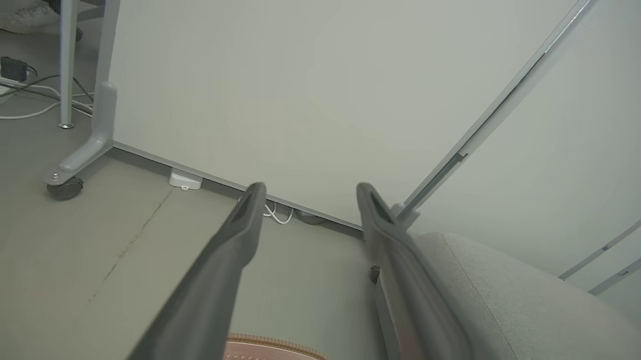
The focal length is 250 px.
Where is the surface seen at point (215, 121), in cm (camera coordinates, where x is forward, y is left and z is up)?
(68.5, 29.6, 14.7)

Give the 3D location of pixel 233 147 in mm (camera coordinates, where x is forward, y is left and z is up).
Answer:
(732, 261, 80)

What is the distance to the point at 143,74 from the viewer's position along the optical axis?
601mm

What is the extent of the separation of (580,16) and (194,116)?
107.1 cm

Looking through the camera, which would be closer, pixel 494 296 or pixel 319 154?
pixel 494 296

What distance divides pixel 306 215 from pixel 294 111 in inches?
17.32

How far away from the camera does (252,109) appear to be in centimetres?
67.4

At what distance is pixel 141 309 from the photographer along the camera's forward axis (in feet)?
1.571

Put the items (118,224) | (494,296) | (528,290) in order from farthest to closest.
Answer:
(118,224)
(528,290)
(494,296)

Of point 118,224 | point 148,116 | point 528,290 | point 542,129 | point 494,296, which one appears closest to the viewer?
point 494,296

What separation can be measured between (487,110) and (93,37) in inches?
74.05

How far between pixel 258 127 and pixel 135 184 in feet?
1.319

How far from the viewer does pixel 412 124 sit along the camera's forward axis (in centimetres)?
73.9

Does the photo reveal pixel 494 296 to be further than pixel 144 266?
No

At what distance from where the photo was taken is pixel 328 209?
89.9 centimetres

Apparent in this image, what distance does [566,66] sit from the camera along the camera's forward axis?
662 mm

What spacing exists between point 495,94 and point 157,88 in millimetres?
945

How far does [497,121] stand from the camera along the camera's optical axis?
0.752 meters

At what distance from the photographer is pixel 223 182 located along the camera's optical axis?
0.792 meters

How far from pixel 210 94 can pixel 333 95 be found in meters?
0.331

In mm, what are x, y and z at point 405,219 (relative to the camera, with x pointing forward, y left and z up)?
(956, -333, -179)

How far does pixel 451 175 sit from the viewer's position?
2.816 ft
